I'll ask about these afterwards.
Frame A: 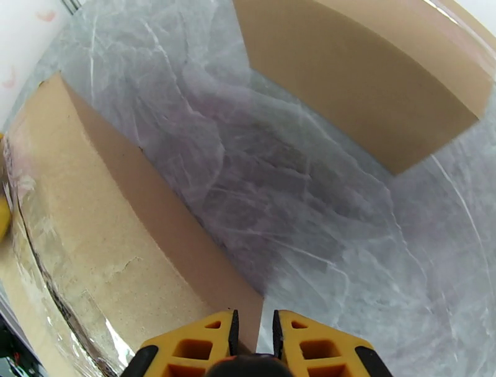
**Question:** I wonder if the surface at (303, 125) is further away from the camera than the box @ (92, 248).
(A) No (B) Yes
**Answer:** B

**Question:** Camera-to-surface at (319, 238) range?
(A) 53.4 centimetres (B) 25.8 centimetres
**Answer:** B

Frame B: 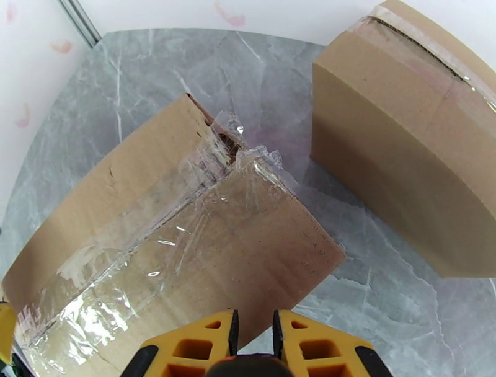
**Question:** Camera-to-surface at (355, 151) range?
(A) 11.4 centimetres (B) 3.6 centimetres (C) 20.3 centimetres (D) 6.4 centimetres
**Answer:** C

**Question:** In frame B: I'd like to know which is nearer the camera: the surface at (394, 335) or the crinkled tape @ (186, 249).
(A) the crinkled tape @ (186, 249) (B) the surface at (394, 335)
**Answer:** A

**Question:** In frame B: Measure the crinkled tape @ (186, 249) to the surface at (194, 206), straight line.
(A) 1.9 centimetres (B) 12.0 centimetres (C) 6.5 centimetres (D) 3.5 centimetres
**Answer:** A

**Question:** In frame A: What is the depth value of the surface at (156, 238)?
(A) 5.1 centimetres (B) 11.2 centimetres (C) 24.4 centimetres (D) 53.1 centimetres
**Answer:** B

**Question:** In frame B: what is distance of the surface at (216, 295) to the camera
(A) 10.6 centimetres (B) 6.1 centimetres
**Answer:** A

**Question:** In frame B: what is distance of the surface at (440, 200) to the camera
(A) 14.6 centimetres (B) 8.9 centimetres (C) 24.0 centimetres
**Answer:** A

